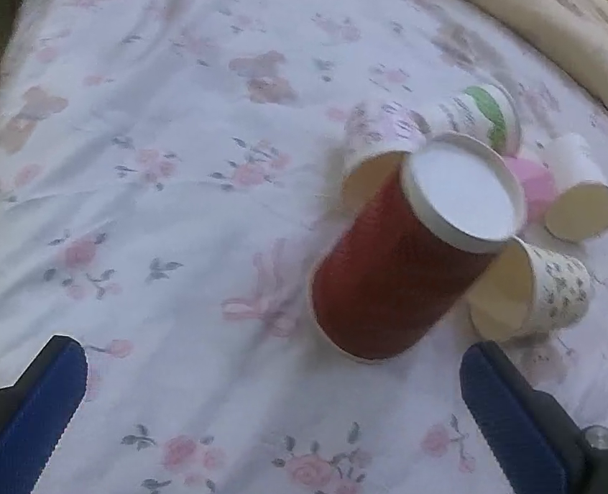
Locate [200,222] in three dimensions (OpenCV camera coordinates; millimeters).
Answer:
(-66, -16, 281)

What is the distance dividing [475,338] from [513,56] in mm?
357

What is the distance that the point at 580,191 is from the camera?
310 mm

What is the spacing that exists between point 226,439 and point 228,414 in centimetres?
1.4

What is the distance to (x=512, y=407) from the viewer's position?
0.268 ft

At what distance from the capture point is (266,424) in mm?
227

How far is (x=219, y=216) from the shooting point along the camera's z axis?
11.28 inches

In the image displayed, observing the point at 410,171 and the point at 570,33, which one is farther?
the point at 570,33

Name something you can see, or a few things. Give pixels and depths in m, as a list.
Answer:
- pale patterned cup [374,150]: 0.268 m
- green-logo cup [482,114]: 0.309 m
- plain white cup [583,197]: 0.314 m
- cartoon-print cup [540,290]: 0.239 m
- floral bedsheet [184,200]: 0.287 m
- tall red ribbed cup [396,269]: 0.199 m

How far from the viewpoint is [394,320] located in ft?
0.735

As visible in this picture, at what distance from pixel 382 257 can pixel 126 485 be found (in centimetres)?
16.8

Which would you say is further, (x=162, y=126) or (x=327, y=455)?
(x=162, y=126)

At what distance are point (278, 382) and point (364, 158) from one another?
14.3 centimetres

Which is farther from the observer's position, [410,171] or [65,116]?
[65,116]

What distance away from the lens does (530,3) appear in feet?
1.471

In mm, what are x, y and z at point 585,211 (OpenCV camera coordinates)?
(241, -26, 322)

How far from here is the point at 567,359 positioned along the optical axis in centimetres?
28.3

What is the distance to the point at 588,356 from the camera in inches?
11.32
